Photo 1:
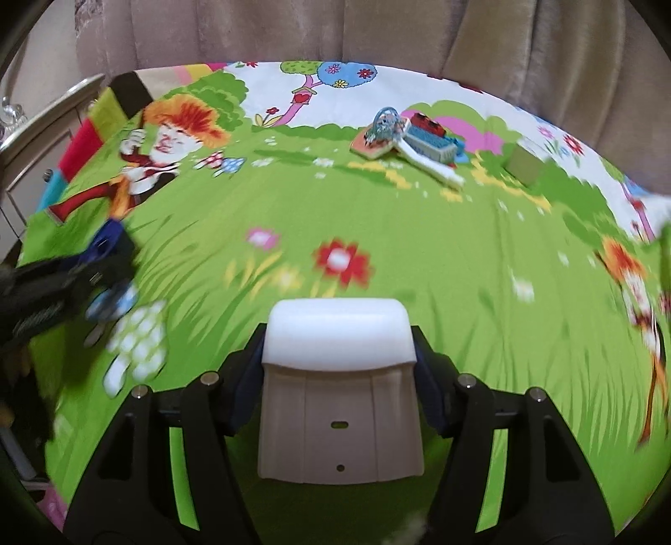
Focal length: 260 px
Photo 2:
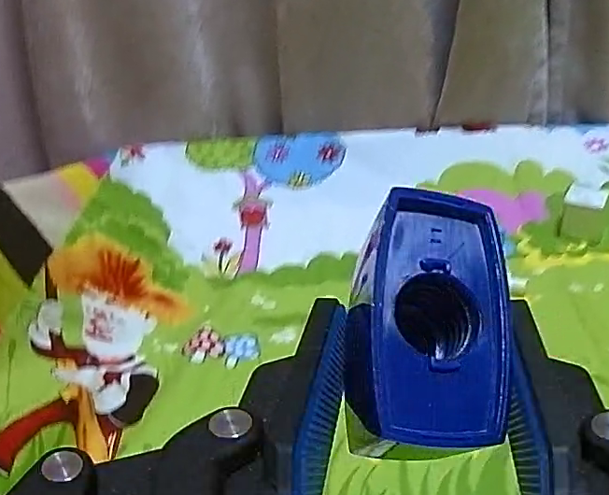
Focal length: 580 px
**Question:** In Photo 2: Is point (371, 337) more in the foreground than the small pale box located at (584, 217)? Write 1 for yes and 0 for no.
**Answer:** 1

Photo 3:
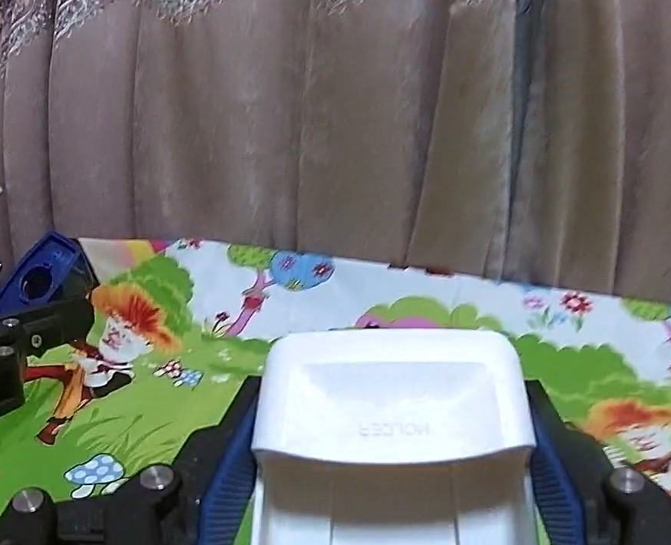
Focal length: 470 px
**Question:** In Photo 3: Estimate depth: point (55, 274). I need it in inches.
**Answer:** about 7.0 inches

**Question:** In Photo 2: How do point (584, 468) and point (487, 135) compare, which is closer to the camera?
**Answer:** point (584, 468)

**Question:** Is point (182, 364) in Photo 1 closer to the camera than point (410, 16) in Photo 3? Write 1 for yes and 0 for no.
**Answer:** 1

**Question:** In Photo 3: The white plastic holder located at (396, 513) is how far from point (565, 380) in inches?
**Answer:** about 18.9 inches

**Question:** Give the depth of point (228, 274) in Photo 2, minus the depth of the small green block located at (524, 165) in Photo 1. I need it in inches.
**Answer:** 12.5 inches

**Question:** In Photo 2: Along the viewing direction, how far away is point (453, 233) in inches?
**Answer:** about 4.3 inches

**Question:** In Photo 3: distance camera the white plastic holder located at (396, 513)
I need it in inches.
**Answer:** about 3.6 inches

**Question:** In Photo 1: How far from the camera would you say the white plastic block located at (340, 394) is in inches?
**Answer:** about 3.5 inches

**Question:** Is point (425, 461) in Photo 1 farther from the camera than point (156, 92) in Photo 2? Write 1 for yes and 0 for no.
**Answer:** 0

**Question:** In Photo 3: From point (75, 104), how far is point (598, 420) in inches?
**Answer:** about 34.5 inches

